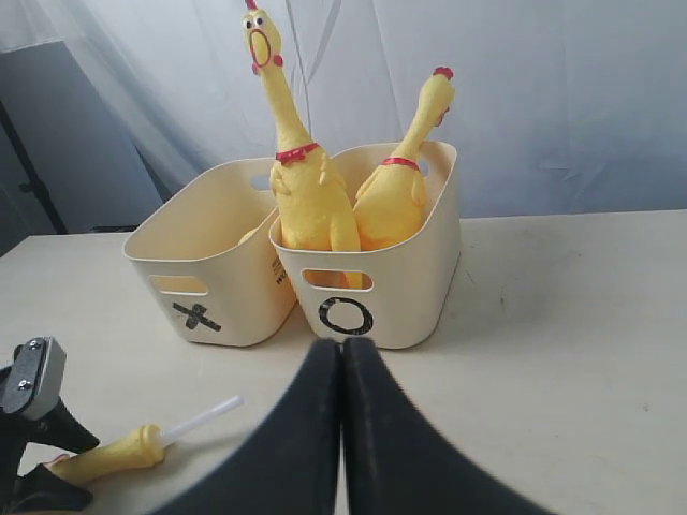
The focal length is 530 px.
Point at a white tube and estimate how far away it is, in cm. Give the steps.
Position in the image: (170, 435)
Edges: (159, 441), (242, 399)
Span in the image = √((242 − 159)² + (441 − 399)²) = 93 px
True span ≈ 8.9 cm
Depth = focal length × true span ÷ span in the image = 530 × 8.9 ÷ 93 = 50.7 cm
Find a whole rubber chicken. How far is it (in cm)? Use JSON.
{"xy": [392, 197], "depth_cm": 60.4}
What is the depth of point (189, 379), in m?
0.618
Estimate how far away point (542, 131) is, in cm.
77.9
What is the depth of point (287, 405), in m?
0.087
